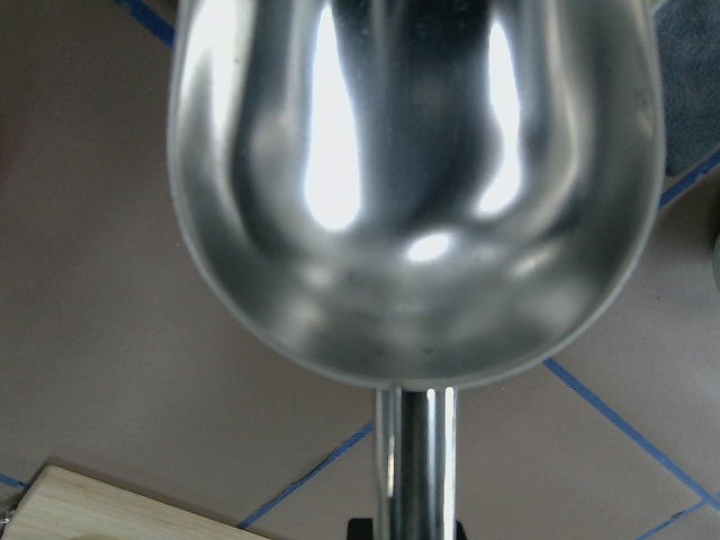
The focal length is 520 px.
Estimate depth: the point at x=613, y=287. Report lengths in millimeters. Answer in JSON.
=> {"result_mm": 124}
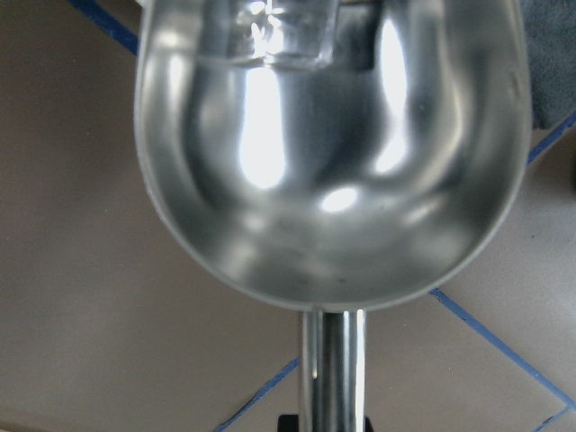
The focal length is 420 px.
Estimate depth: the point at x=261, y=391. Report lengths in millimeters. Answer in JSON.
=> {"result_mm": 423}
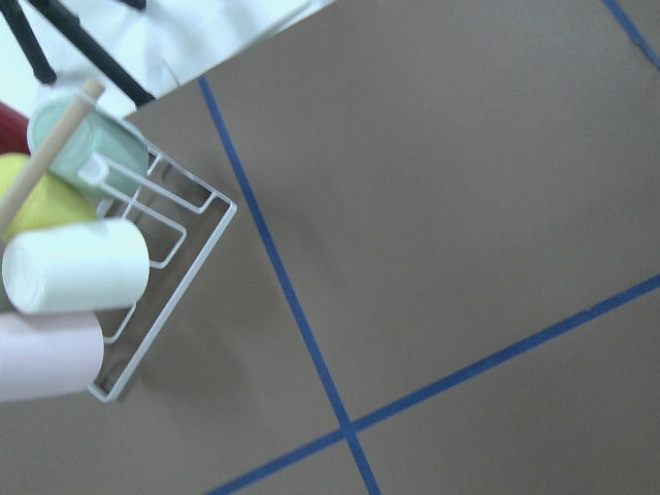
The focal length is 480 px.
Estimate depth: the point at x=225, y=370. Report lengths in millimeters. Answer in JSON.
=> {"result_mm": 457}
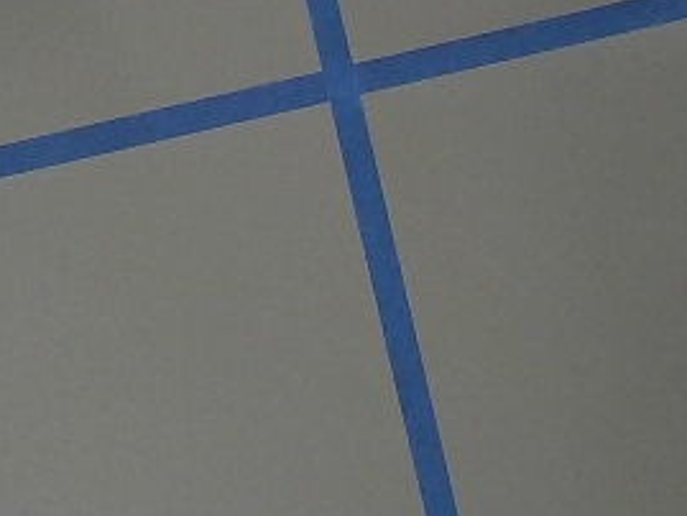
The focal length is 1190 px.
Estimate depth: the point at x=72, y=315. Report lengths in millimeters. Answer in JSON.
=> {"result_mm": 367}
